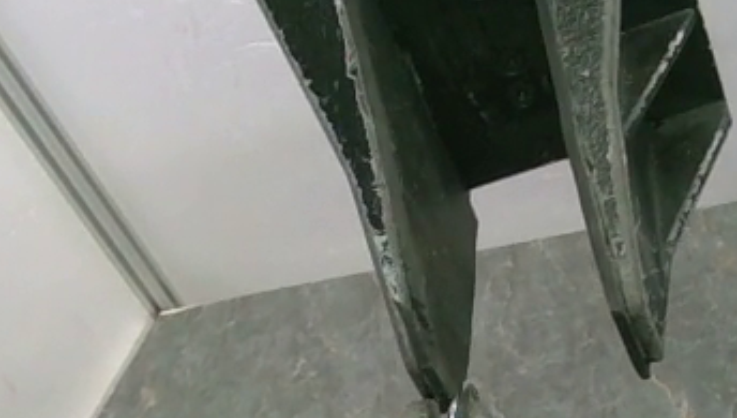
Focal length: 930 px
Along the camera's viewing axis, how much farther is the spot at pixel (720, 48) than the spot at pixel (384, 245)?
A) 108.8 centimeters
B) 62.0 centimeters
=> B) 62.0 centimeters
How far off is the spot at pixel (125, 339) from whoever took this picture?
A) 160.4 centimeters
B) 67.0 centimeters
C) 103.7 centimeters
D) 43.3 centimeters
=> C) 103.7 centimeters
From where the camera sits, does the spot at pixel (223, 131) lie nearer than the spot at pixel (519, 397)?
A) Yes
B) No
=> B) No
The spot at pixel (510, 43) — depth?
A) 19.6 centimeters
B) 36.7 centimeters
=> A) 19.6 centimeters
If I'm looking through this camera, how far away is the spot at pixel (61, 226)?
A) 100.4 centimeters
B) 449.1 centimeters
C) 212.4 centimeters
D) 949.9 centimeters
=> A) 100.4 centimeters
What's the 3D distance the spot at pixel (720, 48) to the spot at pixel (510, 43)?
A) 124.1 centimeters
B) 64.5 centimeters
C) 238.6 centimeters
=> B) 64.5 centimeters
